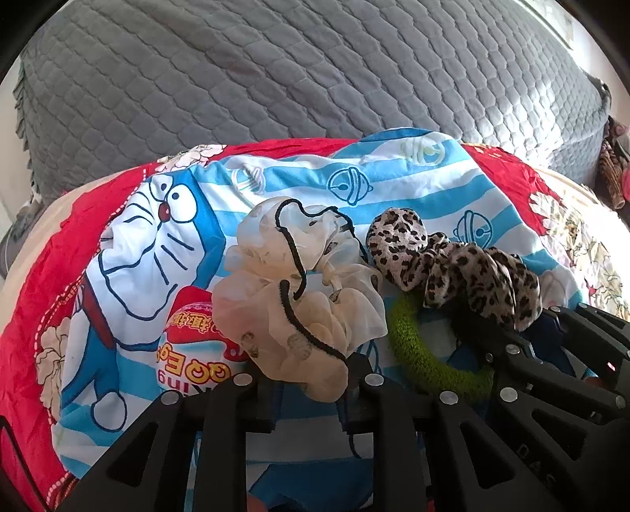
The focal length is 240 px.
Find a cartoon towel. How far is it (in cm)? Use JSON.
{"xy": [171, 235], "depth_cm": 16.8}
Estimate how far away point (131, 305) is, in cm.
12.8
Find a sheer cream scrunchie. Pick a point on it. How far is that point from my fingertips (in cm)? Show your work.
Where the fingertips would meet: pixel (310, 333), depth ≈ 13.1 cm
Sheer cream scrunchie: pixel (298, 326), depth ≈ 7.6 cm
Forward = object depth - fingertip depth = 7.6 - 13.1 = -5.5 cm
Right of the fingertips ≈ -0.4 cm
Down from the fingertips ≈ -1.7 cm
Distance = √(forward² + right² + down²) = √((-5.5)² + (-0.4)² + (-1.7)²) = 5.8 cm
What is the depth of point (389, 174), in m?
0.177
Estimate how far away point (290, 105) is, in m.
0.334
